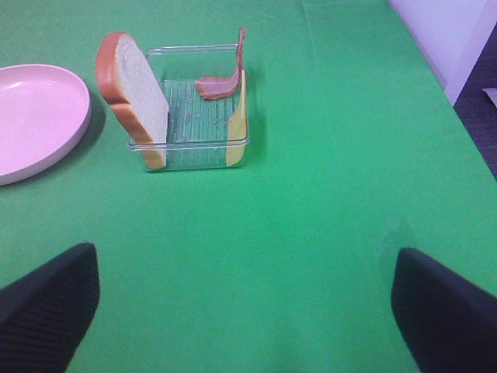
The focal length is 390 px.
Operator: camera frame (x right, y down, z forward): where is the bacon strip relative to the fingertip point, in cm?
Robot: [-5.2, -15.0, 42.0]
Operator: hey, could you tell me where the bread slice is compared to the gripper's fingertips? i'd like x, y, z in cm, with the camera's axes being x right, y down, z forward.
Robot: [-12.2, -12.2, 26.9]
